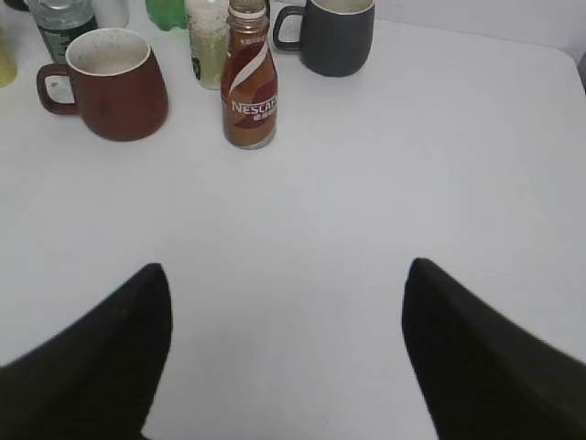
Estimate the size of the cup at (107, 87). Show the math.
Physical size ~ 12.6 cm
Endpoints: (45, 108), (159, 70)
Apparent size = sqrt((159 - 45)**2 + (108 - 70)**2) = 120 px
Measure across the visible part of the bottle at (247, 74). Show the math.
Physical size ~ 4.8 cm
Endpoints: (222, 74), (276, 74)
Apparent size = 276 - 222 = 54 px
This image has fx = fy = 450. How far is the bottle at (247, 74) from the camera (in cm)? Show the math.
Depth = focal length * physical size / apparent size = 450 * 4.8 / 54 = 40.0 cm
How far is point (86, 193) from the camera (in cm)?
41.5
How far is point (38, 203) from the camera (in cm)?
40.5
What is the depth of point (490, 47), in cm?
60.9
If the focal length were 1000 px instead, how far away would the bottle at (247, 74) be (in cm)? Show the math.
Depth = focal length * physical size / apparent size = 1000 * 4.8 / 54 = 88.9 cm
